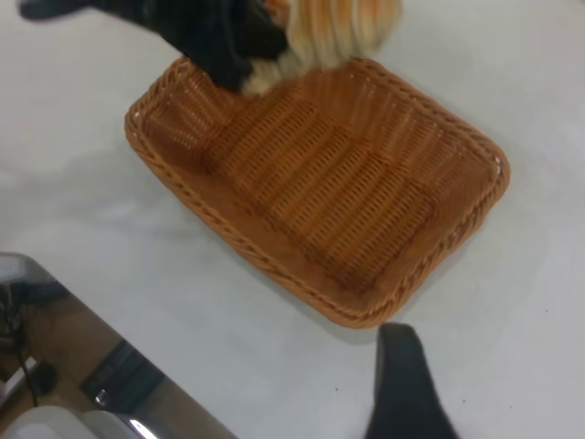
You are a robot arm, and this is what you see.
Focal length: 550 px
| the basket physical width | 297 mm |
